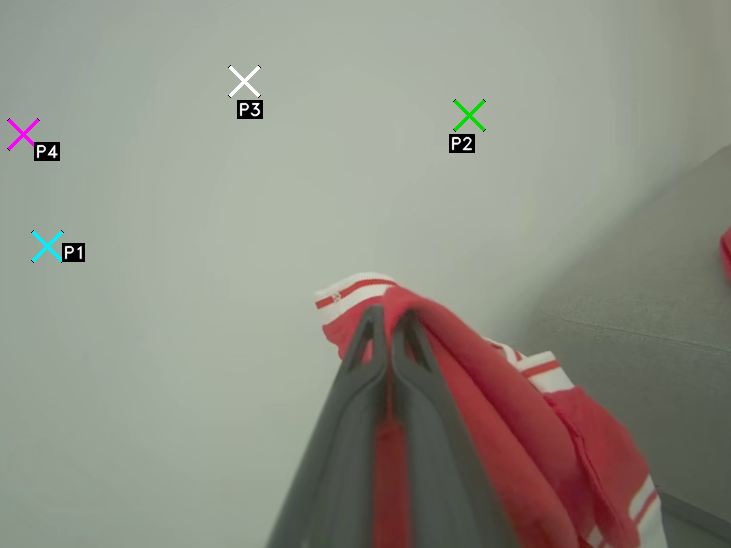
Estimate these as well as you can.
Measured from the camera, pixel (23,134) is 31.8 centimetres away.
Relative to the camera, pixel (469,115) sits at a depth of 56.6 centimetres.
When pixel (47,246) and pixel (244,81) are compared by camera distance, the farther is pixel (244,81).
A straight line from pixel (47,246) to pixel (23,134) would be 9.7 centimetres long.
